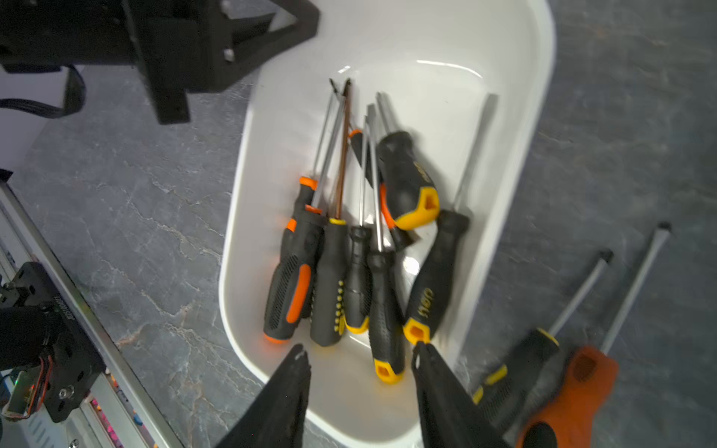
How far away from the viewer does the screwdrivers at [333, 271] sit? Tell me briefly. It's 18.9 centimetres away.
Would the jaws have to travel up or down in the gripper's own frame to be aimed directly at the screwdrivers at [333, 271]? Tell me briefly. Go down.
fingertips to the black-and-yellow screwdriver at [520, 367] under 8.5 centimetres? No
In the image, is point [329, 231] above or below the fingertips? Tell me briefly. In the image, point [329, 231] is above the fingertips.
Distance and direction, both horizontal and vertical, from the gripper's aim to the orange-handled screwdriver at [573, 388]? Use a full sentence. The offset is 13.4 centimetres to the right and 7.2 centimetres down.
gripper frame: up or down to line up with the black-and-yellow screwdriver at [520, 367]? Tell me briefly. It's down.
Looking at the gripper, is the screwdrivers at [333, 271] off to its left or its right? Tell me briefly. Easy: left.
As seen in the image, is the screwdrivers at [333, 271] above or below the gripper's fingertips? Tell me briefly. The screwdrivers at [333, 271] appears above the gripper's fingertips in the image.
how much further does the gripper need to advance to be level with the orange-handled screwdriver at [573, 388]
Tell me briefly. Still 3.6 centimetres.
